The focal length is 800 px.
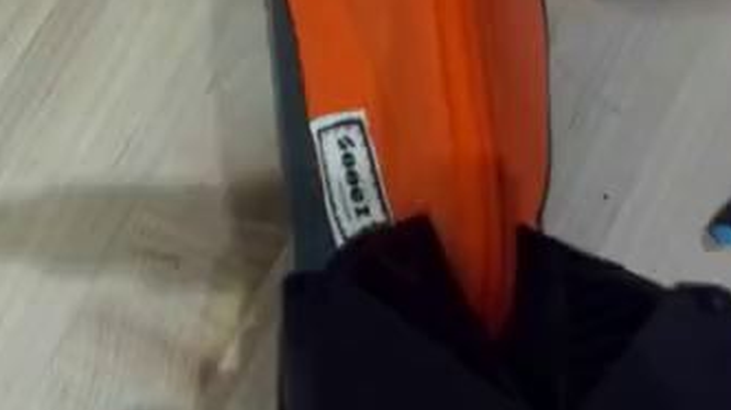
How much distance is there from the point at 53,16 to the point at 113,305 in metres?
0.097

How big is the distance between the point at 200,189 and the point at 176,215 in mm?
12

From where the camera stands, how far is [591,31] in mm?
285

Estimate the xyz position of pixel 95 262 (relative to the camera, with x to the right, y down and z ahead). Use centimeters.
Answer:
(-8.6, 1.8, 24.8)

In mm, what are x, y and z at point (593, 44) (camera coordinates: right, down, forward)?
(77, -55, 285)

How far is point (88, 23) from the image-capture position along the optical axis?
25.4cm

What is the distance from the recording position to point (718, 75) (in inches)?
11.48

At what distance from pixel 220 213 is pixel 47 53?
7.8cm

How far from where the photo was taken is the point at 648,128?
0.285 m

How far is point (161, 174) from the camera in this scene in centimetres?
25.4

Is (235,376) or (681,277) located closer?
(235,376)

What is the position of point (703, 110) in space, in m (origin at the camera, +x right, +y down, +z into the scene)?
(0.114, -0.033, 0.289)

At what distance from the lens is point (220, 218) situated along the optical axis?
0.841 ft

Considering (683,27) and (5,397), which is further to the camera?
(683,27)

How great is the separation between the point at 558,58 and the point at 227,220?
4.95 inches

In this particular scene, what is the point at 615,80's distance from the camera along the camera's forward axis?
285 millimetres

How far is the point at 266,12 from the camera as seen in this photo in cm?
26.5

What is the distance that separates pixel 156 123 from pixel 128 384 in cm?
8.4

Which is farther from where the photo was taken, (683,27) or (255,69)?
(683,27)

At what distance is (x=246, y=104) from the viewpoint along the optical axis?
0.261 metres
